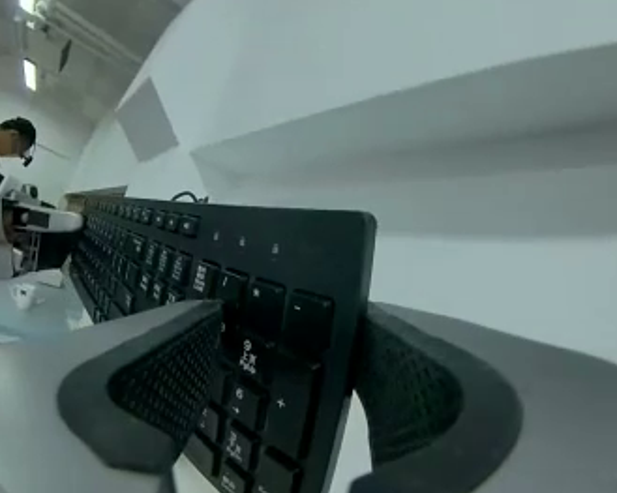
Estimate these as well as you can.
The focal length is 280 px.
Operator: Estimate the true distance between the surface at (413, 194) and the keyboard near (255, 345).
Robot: 41cm
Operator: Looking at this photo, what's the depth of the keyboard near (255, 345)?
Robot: 12cm
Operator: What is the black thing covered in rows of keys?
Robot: It is a computer keyboard.
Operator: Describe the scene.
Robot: A gripper with two dark, textured fingers holds a black keyboard up on its side near a white surface. At the left, a person with dark hair is partly visible, along with a small white cup. Bright ceiling lights show at the top left.
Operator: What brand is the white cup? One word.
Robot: Unknown
